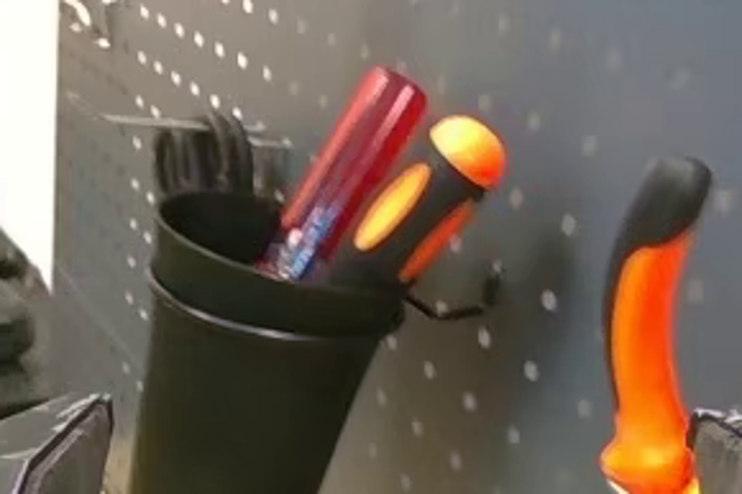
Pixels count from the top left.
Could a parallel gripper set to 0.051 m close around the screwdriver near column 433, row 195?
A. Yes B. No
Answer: A.
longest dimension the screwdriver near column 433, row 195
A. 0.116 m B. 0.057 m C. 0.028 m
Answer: B.
